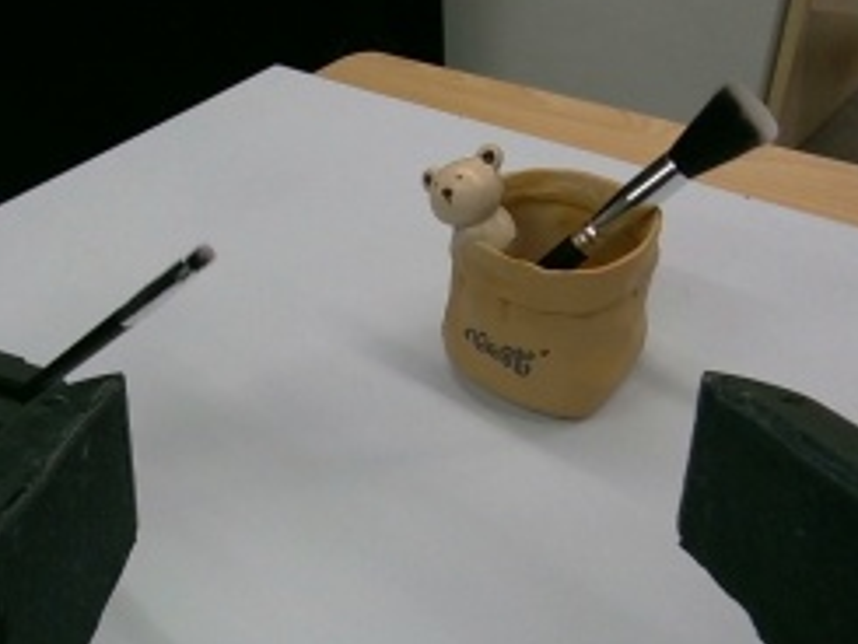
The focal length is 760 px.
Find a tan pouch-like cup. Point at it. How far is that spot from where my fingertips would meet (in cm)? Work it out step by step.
Where the fingertips would meet: at (401, 414), depth ≈ 11.2 cm
Tan pouch-like cup: at (541, 327), depth ≈ 28.4 cm
Ahead = object depth - fingertip depth = 28.4 - 11.2 = 17.2 cm
Right of the fingertips ≈ 6.6 cm
Down from the fingertips ≈ -2.3 cm
Distance = √(ahead² + right² + down²) = √(17.2² + 6.6² + (-2.3)²) = 18.6 cm
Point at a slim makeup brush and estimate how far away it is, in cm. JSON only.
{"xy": [733, 127], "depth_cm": 25.1}
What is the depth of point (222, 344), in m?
0.387
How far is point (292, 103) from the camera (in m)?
0.592
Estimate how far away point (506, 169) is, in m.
0.468
